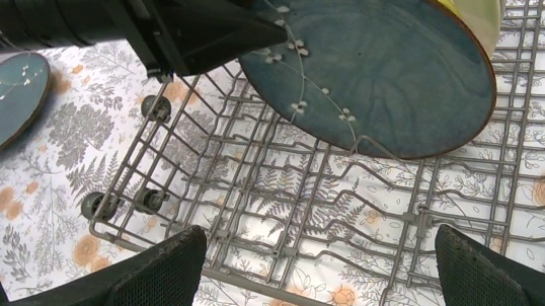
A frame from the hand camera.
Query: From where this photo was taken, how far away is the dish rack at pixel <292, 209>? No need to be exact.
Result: Approx. 41cm.
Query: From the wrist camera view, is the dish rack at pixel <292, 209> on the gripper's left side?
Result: Yes.
